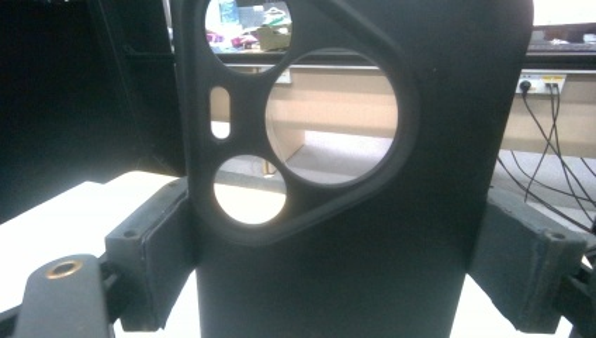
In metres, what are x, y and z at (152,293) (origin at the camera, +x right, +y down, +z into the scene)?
(-0.032, 0.027, 0.067)

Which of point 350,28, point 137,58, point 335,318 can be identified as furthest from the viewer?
point 137,58

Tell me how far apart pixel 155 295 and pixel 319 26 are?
0.223 ft

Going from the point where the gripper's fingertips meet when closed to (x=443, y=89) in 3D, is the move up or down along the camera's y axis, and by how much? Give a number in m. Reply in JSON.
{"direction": "up", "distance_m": 0.023}

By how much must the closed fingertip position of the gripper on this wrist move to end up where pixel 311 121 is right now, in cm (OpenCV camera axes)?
(6.7, -27.2, 161.5)

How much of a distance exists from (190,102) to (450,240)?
7.1cm

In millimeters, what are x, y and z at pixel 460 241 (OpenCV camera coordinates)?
(41, 18, 77)

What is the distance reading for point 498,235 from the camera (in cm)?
7.3

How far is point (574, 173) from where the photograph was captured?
1699 mm

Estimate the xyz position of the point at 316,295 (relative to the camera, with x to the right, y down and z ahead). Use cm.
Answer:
(0.5, 3.3, 8.0)

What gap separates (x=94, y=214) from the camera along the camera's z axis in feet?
1.57

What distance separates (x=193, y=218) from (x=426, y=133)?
60mm

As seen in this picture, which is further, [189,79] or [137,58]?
[137,58]

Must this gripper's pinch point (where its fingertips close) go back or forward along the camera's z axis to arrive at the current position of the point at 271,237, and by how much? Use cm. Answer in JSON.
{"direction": "back", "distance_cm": 3.6}

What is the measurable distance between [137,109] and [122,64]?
0.20 m

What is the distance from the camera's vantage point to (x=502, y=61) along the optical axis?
0.205 feet

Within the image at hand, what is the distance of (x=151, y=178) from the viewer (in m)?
0.62

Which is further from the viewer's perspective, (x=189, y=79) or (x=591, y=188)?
(x=591, y=188)

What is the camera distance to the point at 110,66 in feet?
4.39

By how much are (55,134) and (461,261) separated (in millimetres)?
1542

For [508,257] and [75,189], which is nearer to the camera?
[508,257]

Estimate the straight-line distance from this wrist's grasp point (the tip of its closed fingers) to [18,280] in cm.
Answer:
43.9

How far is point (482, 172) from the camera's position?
0.234 ft

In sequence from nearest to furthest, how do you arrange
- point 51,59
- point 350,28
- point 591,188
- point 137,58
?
point 350,28 < point 51,59 < point 137,58 < point 591,188

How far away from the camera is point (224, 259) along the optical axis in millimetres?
80

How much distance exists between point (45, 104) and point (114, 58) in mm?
325

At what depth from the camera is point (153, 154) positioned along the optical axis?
153.1 centimetres
